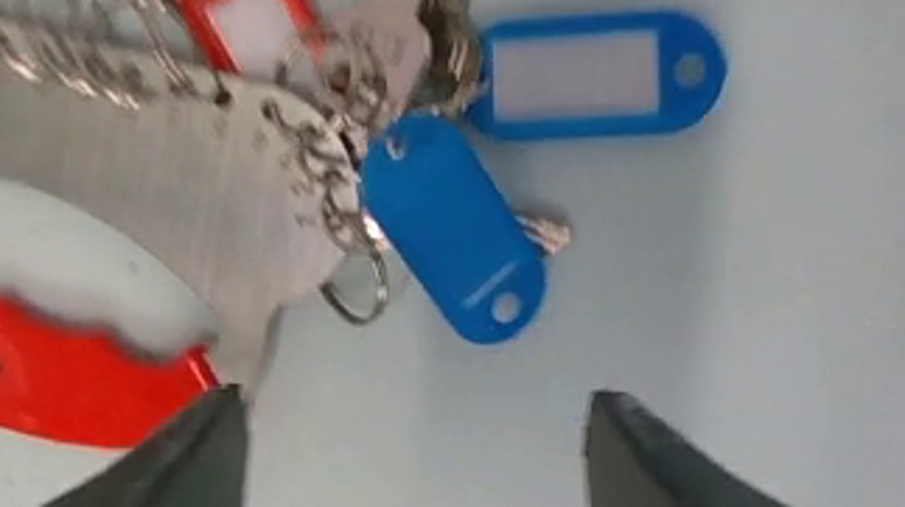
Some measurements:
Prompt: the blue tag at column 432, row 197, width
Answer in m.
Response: That'd be about 0.022 metres.

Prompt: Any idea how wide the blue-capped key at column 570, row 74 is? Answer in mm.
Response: The blue-capped key at column 570, row 74: about 22 millimetres.

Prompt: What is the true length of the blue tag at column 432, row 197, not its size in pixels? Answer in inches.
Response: Somewhere around 1.8 inches.

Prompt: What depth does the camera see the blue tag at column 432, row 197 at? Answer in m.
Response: The depth is 0.199 metres.

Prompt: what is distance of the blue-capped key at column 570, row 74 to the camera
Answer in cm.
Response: About 20.4 centimetres.

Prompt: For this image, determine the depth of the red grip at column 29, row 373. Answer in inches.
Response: The depth is 9.5 inches.

